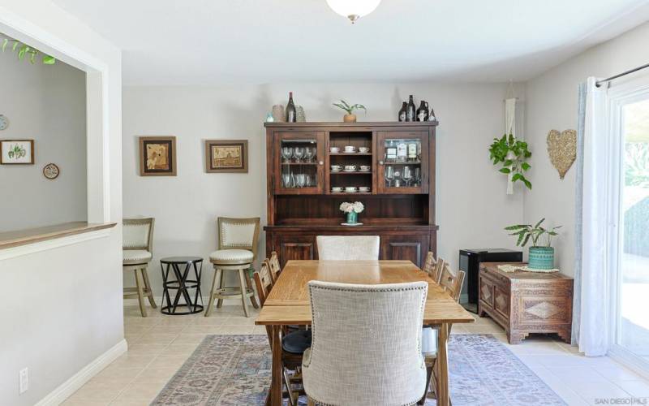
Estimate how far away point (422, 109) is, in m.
4.980
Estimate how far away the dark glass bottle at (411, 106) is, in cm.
499.6
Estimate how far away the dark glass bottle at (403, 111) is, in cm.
499.6
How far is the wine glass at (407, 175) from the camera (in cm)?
501.2
